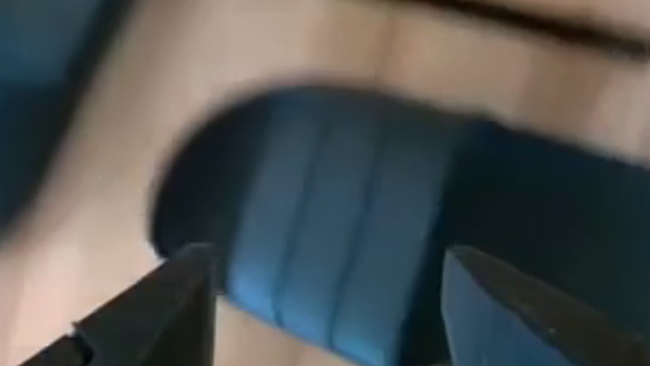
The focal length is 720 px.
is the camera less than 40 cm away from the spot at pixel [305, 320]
Yep.
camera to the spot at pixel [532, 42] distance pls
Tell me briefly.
That's 27.2 cm.
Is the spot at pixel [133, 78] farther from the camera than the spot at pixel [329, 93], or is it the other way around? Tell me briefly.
The more distant is the spot at pixel [133, 78].
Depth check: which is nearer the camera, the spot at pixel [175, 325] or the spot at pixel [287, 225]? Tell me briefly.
The spot at pixel [175, 325], it seems.
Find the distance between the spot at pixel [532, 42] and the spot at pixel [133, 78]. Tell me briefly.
About 17.3 cm.
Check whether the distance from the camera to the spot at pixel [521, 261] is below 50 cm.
Yep.
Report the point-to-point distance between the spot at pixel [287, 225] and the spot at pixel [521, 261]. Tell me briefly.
Straight line: 8.1 cm.
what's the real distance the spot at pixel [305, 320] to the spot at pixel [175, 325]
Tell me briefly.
roughly 16.3 cm
